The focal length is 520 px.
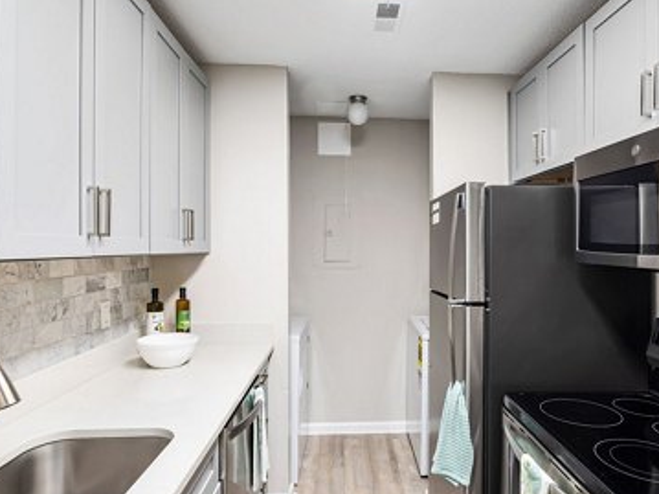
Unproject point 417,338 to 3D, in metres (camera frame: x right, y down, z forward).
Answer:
(0.57, 0.59, 3.30)

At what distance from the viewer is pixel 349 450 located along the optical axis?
362 centimetres

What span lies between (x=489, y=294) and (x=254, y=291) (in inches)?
55.2

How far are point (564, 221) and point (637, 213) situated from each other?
488mm

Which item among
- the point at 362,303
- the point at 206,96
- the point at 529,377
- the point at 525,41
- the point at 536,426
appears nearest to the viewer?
the point at 536,426

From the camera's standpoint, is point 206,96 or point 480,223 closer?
point 480,223

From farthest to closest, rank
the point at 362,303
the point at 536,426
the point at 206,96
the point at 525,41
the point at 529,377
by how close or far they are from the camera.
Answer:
the point at 362,303
the point at 206,96
the point at 525,41
the point at 529,377
the point at 536,426

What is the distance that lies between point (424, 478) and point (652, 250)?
230 cm

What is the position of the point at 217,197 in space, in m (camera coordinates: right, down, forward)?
(-0.59, -0.26, 2.89)

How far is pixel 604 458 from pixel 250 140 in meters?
2.26

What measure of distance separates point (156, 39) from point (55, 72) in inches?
33.0

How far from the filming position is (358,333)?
3.95m

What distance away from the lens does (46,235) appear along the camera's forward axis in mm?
1306

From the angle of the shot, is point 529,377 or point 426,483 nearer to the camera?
point 529,377

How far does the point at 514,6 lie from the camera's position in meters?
2.09

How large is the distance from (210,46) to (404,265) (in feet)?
6.80

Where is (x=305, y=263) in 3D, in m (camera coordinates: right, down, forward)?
(-0.17, 0.13, 3.97)

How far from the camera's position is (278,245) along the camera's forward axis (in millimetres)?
2865

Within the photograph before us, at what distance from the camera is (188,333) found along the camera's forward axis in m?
2.69

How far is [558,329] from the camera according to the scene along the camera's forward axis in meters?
1.85

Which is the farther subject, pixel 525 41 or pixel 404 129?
pixel 404 129

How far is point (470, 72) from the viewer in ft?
9.34

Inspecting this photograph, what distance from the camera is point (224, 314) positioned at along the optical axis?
112 inches
